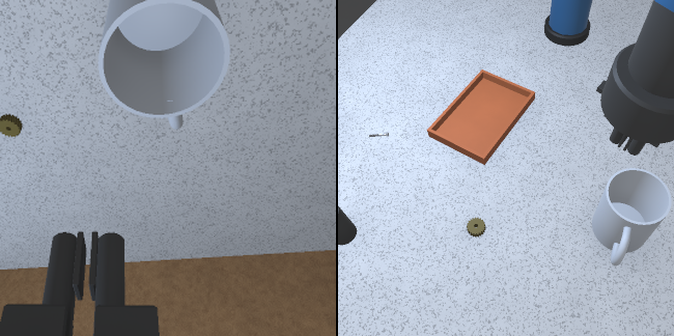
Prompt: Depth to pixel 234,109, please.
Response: 329 mm.

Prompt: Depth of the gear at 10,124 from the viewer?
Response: 307 mm.

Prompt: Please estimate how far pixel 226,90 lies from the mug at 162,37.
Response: 85 mm.

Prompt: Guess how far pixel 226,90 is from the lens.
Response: 310 mm.

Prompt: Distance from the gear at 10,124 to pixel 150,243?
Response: 332 mm.

